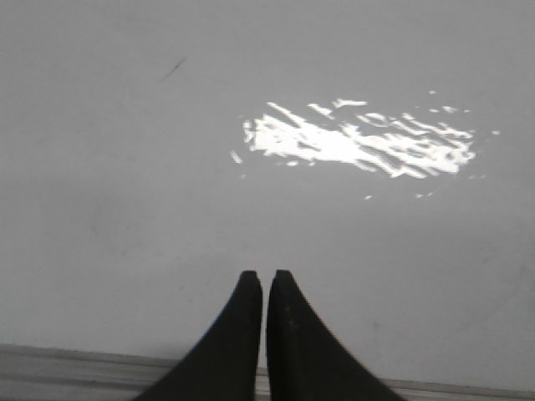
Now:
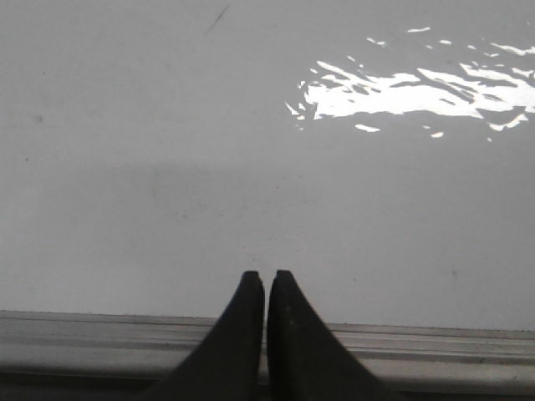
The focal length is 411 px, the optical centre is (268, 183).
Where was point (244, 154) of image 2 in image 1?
[189, 196]
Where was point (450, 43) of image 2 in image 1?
[378, 114]
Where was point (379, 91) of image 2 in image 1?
[317, 150]
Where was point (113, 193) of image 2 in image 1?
[52, 224]
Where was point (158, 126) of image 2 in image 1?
[106, 162]
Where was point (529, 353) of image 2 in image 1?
out of view
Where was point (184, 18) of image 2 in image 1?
[143, 62]
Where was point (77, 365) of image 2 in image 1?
out of view
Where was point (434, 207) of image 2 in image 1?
[356, 258]
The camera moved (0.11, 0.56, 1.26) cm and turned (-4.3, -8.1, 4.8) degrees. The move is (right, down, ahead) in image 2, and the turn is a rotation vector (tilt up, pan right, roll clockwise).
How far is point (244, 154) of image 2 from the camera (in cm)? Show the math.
Same point in image 1: (189, 196)
Lens distortion: small
Without the rotation = (189, 196) rotated by (4.3, 8.1, -4.8) degrees = (248, 169)
Disparity in y = 169 - 154 = 15 px
Pixels from centre = 169 - 183 = -14 px
Depth = (focal length × move down - pixels from centre × move ahead) / disparity = (411 × 0.56 - (-14) × 1.26) / 15 = (230.16 - (-17.64)) / 15 = 247.8 / 15 = 16.5 cm
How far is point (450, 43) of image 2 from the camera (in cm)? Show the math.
Same point in image 1: (378, 114)
Lens distortion: small
Without the rotation = (378, 114) rotated by (4.3, 8.1, -4.8) degrees = (438, 65)
Disparity in y = 65 - 43 = 22 px
Pixels from centre = 65 - 183 = -118 px
Depth = (focal length × move down - pixels from centre × move ahead) / disparity = (411 × 0.56 - (-118) × 1.26) / 22 = (230.16 - (-148.68)) / 22 = 378.84 / 22 = 17.2 cm
